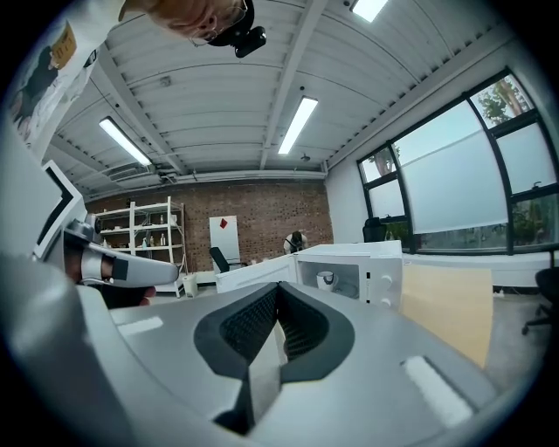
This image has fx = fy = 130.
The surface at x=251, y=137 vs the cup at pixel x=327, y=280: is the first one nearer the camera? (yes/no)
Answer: no
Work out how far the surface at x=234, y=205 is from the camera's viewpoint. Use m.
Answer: 3.05 m
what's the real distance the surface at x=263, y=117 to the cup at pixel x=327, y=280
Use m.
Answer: 2.27 m
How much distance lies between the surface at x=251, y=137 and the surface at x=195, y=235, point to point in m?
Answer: 2.42 m
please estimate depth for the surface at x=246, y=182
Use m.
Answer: 3.18 m
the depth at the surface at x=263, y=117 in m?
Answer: 1.72 m
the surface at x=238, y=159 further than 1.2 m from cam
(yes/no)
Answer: yes
